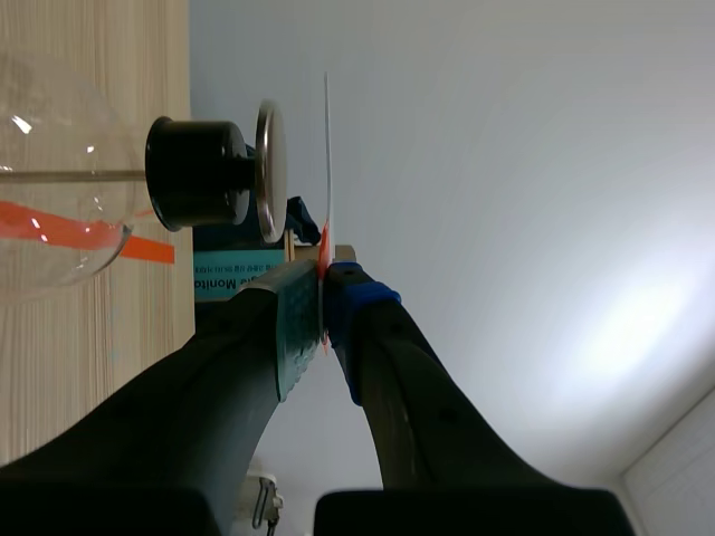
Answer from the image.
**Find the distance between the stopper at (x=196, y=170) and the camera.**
140 mm

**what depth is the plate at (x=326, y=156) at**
991 mm

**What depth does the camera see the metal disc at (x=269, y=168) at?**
140 mm

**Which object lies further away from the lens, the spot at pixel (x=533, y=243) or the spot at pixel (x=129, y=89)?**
The spot at pixel (x=533, y=243)

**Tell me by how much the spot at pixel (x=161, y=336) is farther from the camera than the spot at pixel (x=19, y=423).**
192 mm

